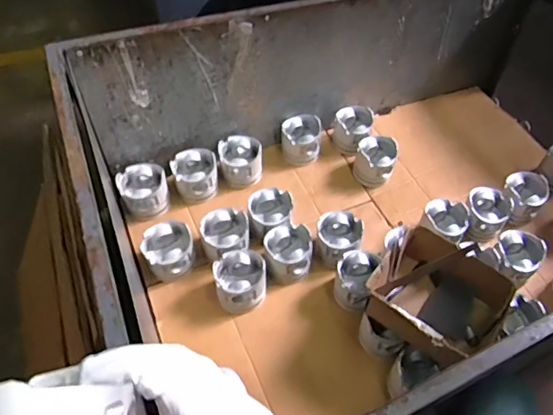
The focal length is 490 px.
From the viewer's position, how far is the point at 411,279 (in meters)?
0.854

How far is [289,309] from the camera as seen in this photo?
0.934m

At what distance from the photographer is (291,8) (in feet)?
3.001

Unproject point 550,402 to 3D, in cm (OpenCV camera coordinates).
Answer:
(64.0, 45.5, 110.3)

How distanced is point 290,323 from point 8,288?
781mm

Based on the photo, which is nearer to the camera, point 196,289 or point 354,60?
point 196,289

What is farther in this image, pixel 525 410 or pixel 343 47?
pixel 343 47

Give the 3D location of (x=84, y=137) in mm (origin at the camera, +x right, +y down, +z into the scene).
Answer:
(-268, -101, 723)

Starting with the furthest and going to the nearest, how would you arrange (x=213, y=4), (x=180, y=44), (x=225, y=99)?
(x=213, y=4), (x=225, y=99), (x=180, y=44)

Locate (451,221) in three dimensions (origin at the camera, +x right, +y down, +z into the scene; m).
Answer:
(0.372, 0.030, 0.998)

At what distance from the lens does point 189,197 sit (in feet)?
3.489

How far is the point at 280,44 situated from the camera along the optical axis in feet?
3.178

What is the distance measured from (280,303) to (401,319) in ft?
0.868

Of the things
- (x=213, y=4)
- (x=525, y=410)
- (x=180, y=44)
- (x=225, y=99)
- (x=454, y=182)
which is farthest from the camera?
(x=213, y=4)

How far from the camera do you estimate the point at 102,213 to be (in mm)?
648

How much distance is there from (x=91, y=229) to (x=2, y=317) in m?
0.814

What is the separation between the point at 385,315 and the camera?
776 mm

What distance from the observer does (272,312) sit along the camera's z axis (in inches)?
36.62

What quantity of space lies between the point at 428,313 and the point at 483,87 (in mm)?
771

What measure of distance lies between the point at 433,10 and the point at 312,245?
590 mm

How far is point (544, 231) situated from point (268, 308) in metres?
0.604

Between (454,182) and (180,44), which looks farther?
(454,182)

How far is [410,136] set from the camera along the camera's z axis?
1.228 m
